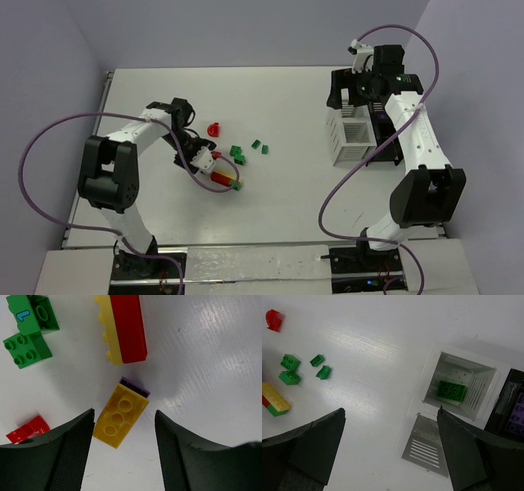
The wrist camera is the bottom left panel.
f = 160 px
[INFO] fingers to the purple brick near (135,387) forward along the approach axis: 1.9 cm.
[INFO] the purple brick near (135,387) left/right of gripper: Right.
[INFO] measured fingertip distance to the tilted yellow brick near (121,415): 0.5 cm.
